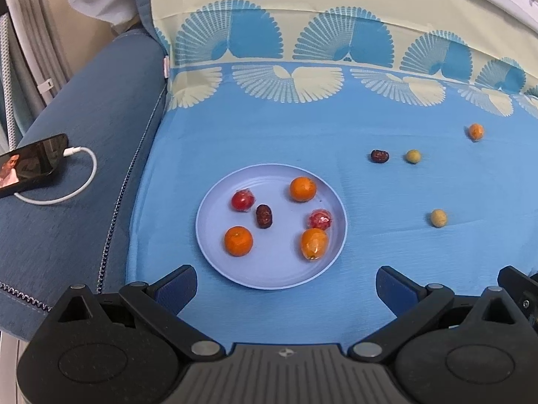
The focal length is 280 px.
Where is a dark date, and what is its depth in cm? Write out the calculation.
Position in the image: (262, 213)
Edge pixels: (263, 204), (263, 228)
Span in the image = 228 − 204 = 24 px
Actual span ≈ 3.2 cm
Distance from the camera = focal length × actual span ÷ span in the image = 280 × 3.2 ÷ 24 = 37.3 cm
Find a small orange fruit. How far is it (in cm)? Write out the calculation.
Position in the image: (314, 240)
Edge pixels: (314, 228), (314, 259)
Span in the image = 259 − 228 = 31 px
Actual span ≈ 3.9 cm
Distance from the camera = focal length × actual span ÷ span in the image = 280 × 3.9 ÷ 31 = 35.2 cm
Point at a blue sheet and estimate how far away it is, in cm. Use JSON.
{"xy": [515, 193], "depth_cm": 42.3}
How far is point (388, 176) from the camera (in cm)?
44.4
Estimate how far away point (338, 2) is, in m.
0.54
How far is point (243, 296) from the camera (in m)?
0.31
